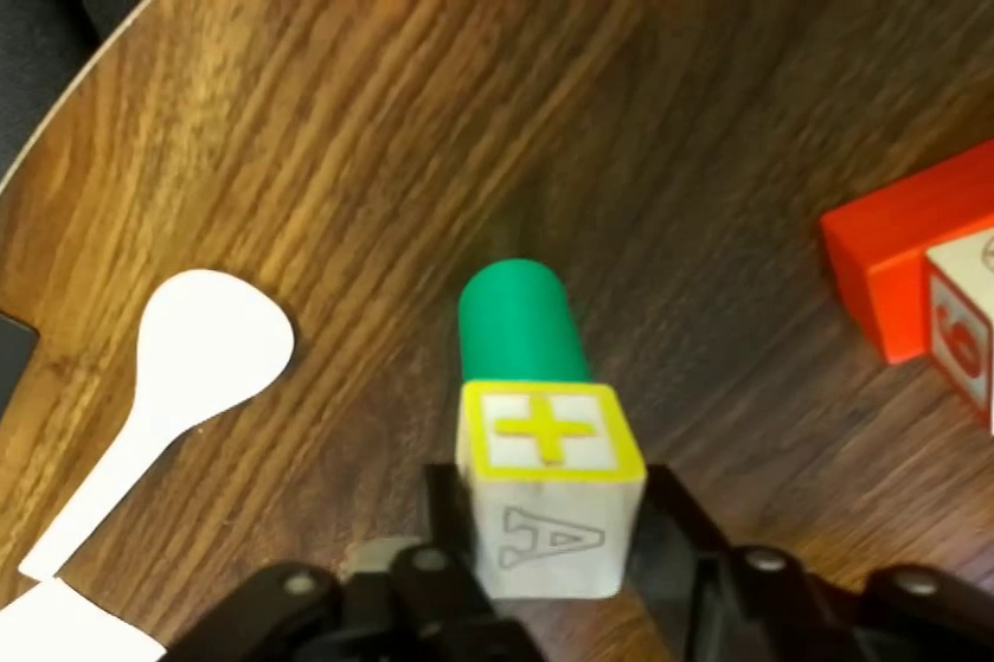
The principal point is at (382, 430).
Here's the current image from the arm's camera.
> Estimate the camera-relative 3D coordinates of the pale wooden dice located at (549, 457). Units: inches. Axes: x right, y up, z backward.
[1.1, -0.2, -6.0]
